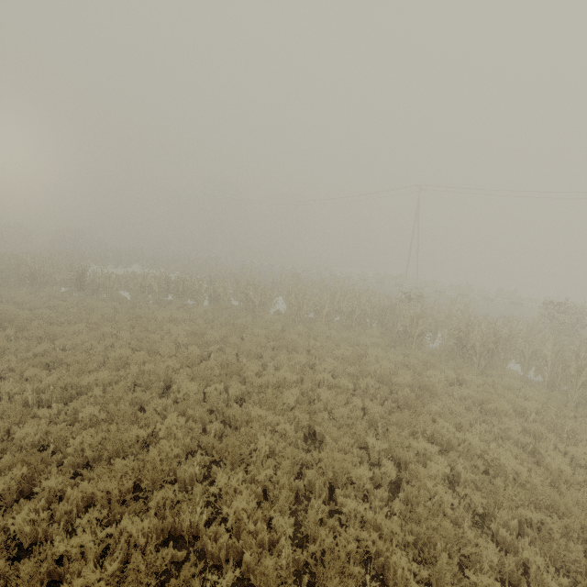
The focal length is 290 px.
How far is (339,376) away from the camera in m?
9.89

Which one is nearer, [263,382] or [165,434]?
[165,434]

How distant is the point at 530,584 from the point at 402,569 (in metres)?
1.89

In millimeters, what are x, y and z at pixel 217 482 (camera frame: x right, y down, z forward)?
(-1277, 3196, 4953)

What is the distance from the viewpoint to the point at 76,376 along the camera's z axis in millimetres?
8000

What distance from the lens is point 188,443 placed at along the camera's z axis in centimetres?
610

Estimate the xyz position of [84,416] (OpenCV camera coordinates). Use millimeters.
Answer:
(-4504, 2663, 6336)

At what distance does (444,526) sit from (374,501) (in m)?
1.10

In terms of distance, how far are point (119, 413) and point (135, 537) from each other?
9.77ft

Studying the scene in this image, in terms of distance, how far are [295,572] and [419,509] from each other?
6.75ft

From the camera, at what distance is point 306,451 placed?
6.51 metres

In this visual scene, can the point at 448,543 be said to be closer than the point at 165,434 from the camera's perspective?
Yes

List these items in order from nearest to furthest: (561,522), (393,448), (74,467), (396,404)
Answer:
(561,522)
(74,467)
(393,448)
(396,404)

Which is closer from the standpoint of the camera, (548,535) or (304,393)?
(548,535)

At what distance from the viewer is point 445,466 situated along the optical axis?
6016 millimetres

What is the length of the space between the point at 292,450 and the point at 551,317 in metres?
16.6

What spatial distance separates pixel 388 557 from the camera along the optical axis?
164 inches

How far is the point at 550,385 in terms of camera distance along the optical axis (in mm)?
10883

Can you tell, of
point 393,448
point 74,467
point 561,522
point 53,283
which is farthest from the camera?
point 53,283
